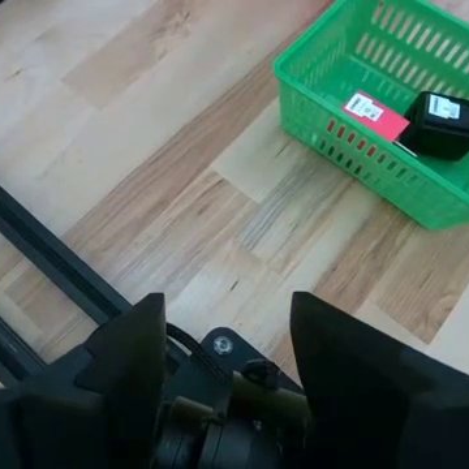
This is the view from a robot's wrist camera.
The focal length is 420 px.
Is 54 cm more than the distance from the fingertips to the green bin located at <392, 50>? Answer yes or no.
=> Yes.
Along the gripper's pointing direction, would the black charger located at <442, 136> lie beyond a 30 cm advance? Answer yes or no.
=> No.
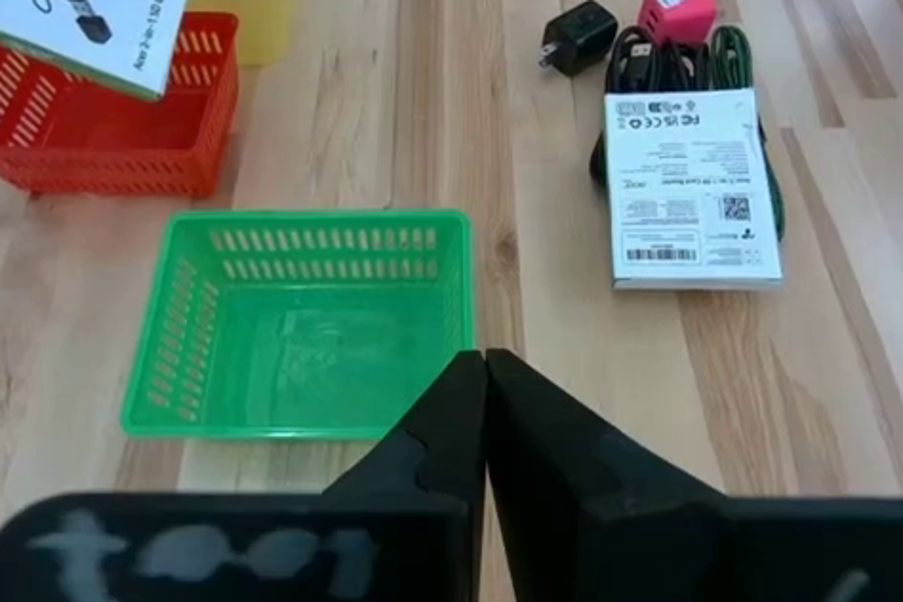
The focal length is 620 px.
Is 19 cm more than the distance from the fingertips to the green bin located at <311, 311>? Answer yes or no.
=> No.
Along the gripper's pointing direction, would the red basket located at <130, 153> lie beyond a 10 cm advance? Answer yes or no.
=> Yes.
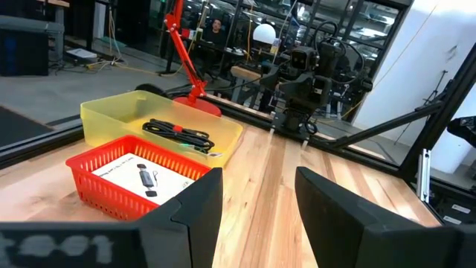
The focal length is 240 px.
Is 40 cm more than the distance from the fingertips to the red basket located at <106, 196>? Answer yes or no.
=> Yes.
